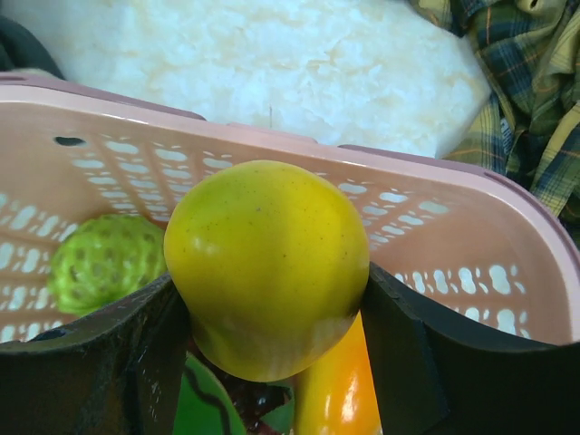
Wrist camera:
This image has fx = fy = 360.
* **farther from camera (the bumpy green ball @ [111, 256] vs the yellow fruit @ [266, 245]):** The bumpy green ball
